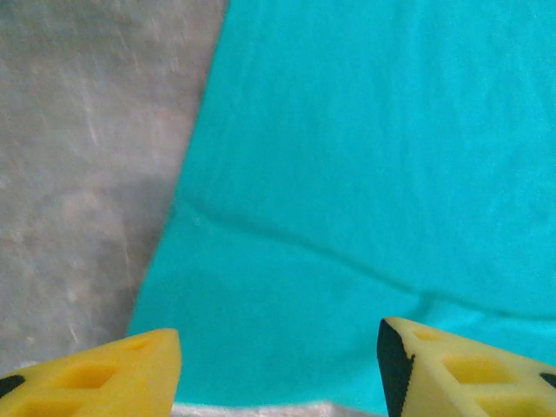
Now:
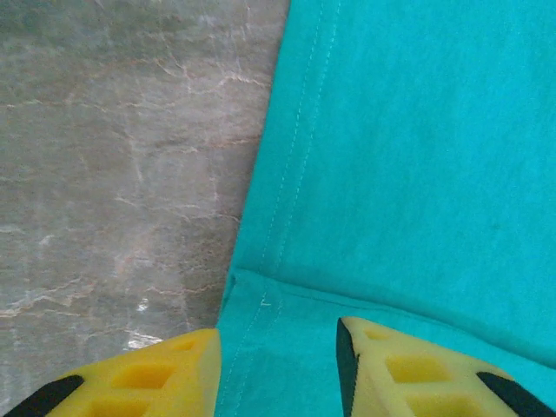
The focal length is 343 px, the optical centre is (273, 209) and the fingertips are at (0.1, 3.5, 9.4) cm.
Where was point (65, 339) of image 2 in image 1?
[13, 270]
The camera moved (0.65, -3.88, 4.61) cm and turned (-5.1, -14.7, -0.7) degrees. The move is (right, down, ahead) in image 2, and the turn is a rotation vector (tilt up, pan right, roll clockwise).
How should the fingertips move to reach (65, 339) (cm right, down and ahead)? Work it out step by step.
In image 1: (13, 270)
Lens distortion: small
Corrected for the turn = (13, 270) rotated by (5.1, 14.7, 0.7) degrees = (133, 230)
Parallax in y = 230 - 339 = -109 px
Pixels from centre = 230 - 209 = 21 px
Depth = (focal length * move down - pixels from centre * move ahead) / parallax = (343 * (-3.88) - 21 * 4.61) / (-109) = (-1330.84 - 96.81) / (-109) = -1427.65 / (-109) = 13.1 cm
Right of the camera ~ -8.1 cm
Down from the camera ~ 5.0 cm
From the fingertips = (right, down, depth) - fingertips = (-8.1, 5.0, 13.1) - (0.1, 3.5, 9.4) = (-8.2, 1.5, 3.7) cm
Between the fingers? no
